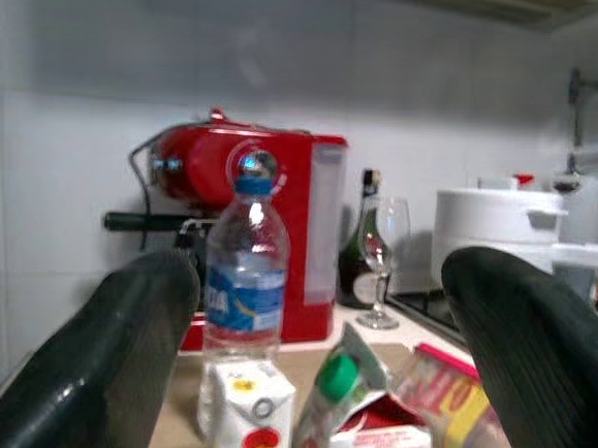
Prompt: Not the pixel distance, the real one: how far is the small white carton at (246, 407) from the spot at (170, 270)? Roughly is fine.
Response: Best guess: 16 centimeters.

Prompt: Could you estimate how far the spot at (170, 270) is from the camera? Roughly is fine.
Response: Roughly 8 centimeters.

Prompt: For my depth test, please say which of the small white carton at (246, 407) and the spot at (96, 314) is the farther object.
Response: My answer is the small white carton at (246, 407).

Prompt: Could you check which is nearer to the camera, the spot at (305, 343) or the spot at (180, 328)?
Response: That would be the spot at (180, 328).

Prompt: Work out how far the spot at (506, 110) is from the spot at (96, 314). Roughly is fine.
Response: About 101 centimeters, straight-line.

